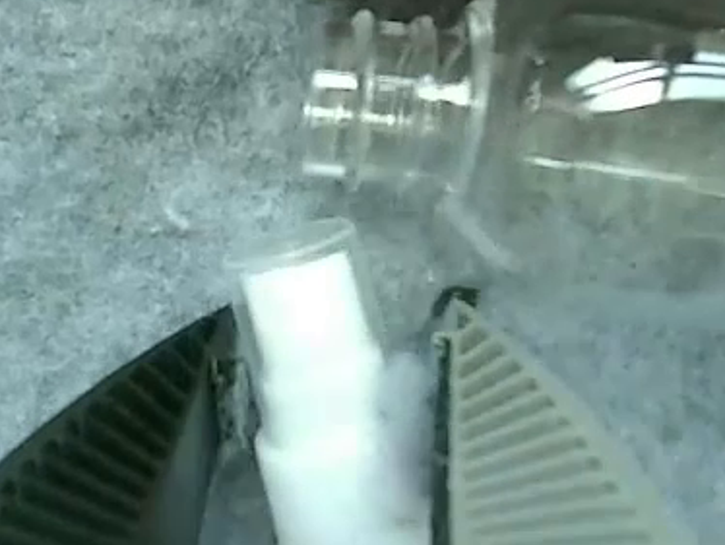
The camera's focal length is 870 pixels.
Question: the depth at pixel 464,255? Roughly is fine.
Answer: 12 centimeters

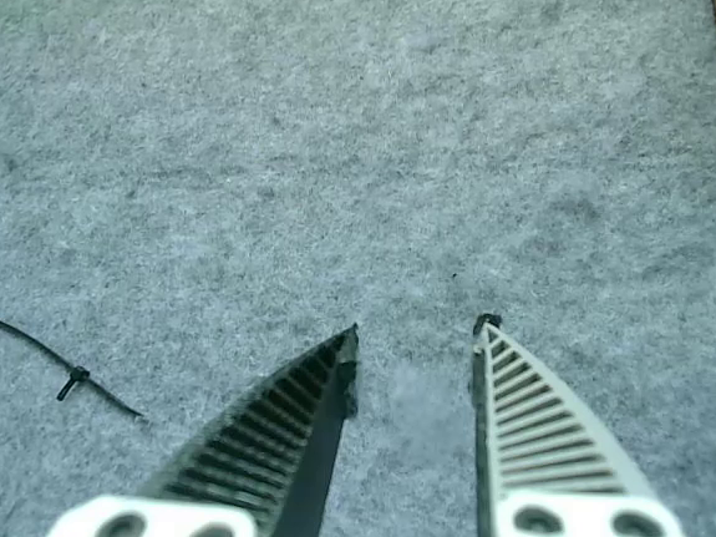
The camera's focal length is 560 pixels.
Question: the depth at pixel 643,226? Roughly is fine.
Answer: 19 centimeters

